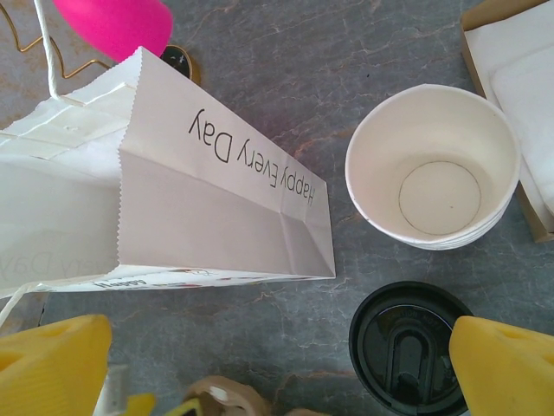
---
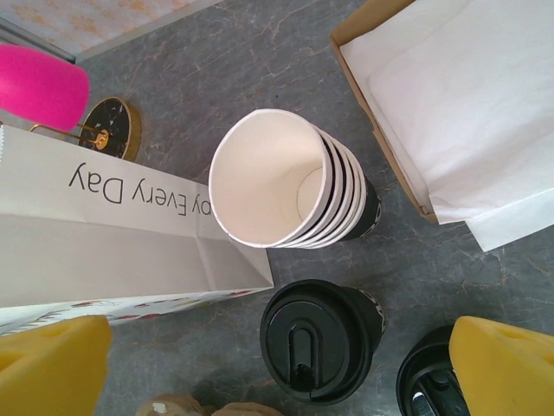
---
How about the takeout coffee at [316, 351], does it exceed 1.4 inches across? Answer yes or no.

yes

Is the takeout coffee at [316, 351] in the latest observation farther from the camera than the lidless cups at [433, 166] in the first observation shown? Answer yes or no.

no

